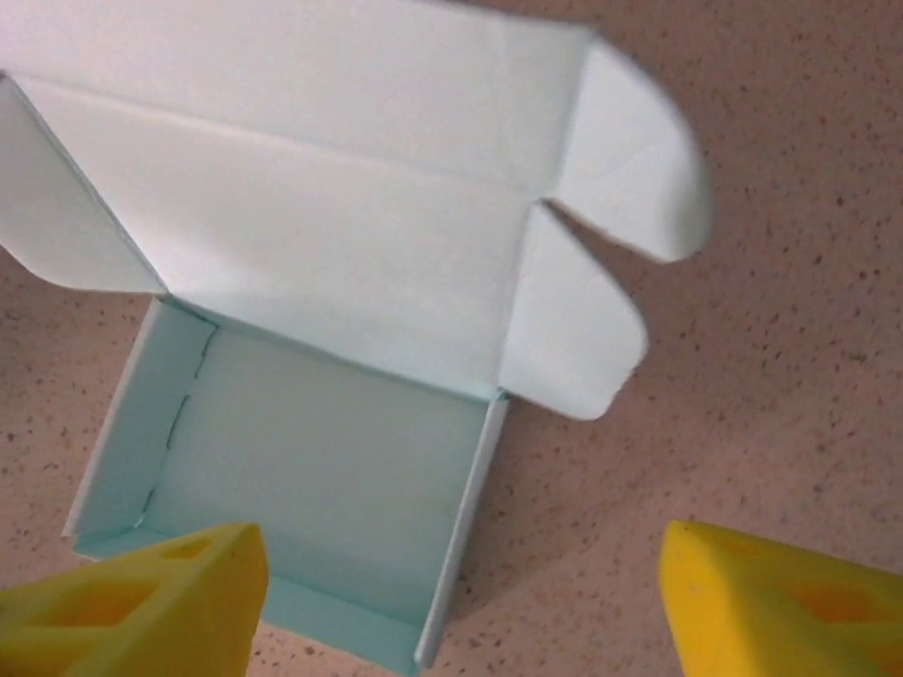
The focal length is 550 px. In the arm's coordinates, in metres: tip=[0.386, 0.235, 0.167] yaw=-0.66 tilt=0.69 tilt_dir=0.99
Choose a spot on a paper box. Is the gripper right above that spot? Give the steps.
Paper box: pixel (325, 177)
Spot straight below the gripper: (480, 505)
Gap right in the image ≈ -0.034 m
Gap up in the image ≈ 0.083 m
Image right, in the arm's axes = (cos(yaw), sin(yaw)) = (cos(-0.66), sin(-0.66)) = (0.790, -0.613)
Image up, in the arm's axes = (-sin(yaw), cos(yaw)) = (0.613, 0.790)
Move = gap right * image right + gap up * image up = -0.034 * (0.790, -0.613) + 0.083 * (0.613, 0.790) = (0.024, 0.086) m
Target = tip + move = (0.386, 0.235) + (0.024, 0.086) = (0.410, 0.321) m
Length of the move = sqrt(0.024^2 + 0.086^2) = 0.089 m
Lined up (within 0.02 m)? 0.089 >= 0.02, so no
